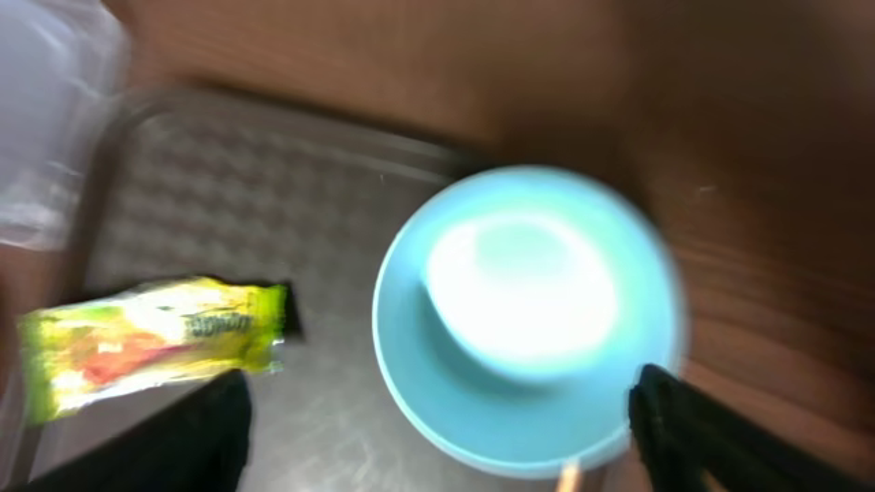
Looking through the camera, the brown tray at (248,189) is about 23.4 cm away.
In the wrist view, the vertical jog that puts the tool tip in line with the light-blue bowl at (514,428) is 8.7 cm down.
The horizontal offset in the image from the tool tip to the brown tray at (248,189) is 9.9 cm left.
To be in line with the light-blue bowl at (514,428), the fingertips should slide 3.6 cm right.
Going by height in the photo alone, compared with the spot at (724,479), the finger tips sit higher.
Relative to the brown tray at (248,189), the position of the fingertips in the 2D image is lower.
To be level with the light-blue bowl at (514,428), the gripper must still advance 7.5 cm.
